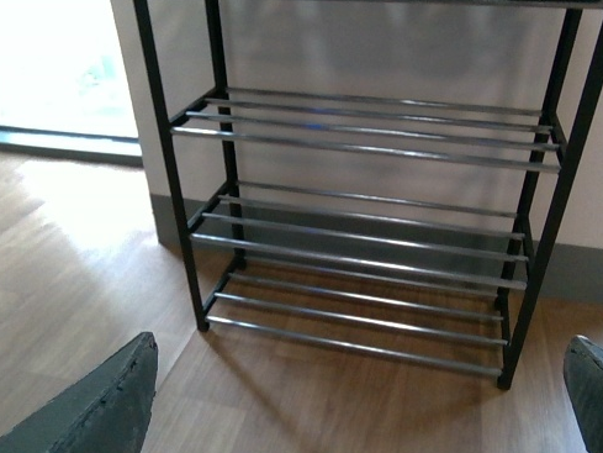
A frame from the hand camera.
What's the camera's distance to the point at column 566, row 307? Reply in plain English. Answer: The depth is 0.838 meters.
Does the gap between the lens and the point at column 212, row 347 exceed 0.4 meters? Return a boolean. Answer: true
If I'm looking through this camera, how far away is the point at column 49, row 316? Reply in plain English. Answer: It's roughly 0.908 meters from the lens.
